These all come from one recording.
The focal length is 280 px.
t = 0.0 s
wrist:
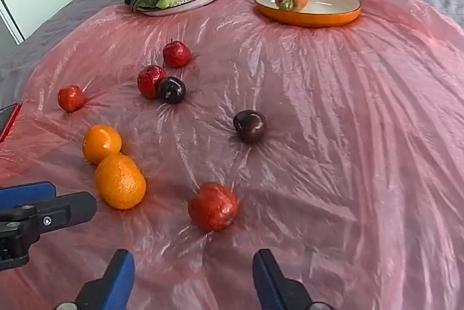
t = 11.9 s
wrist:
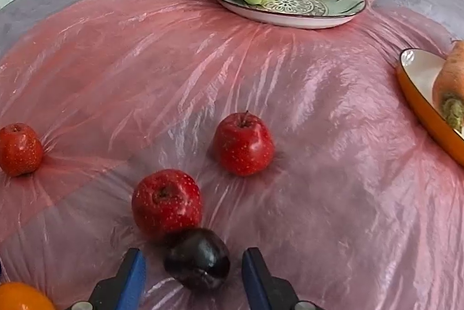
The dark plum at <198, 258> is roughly 28 millimetres across.
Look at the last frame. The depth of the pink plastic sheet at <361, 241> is 116 millimetres.
